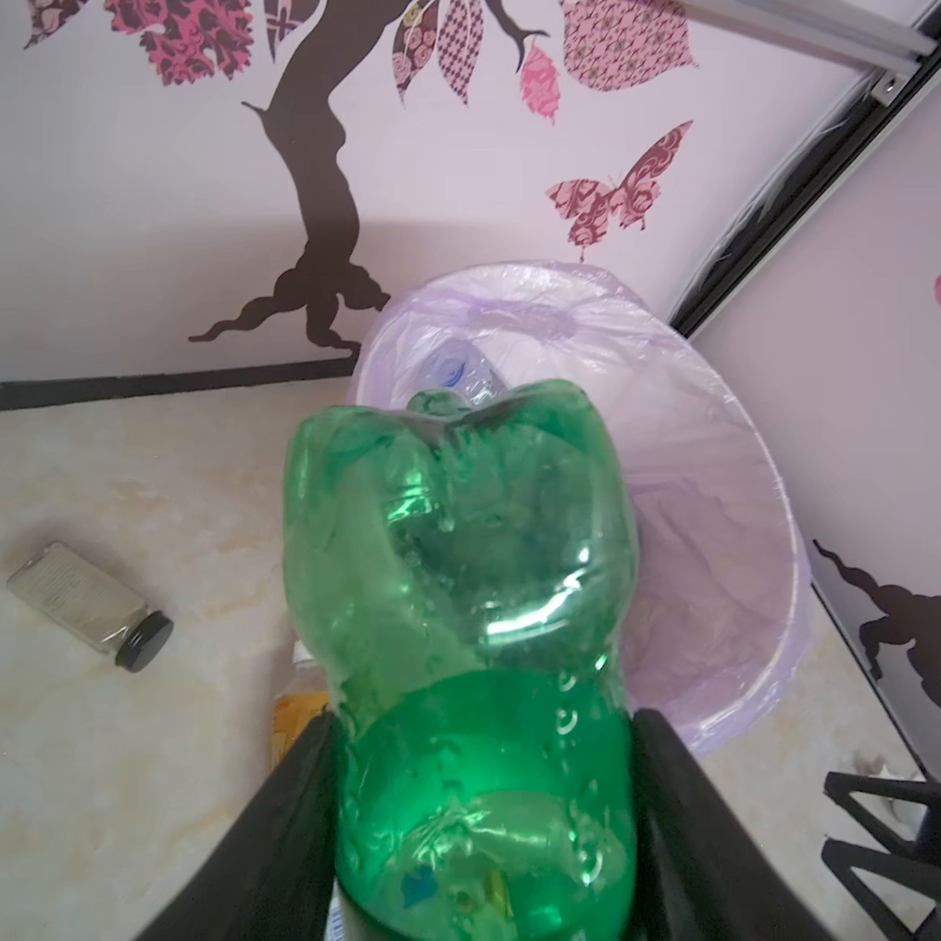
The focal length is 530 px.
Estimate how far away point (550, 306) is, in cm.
36.9
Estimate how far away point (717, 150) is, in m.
0.646
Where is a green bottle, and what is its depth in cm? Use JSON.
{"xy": [473, 854], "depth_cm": 7.0}
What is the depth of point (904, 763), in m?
0.622
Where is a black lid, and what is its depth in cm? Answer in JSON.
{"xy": [143, 641], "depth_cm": 38.8}
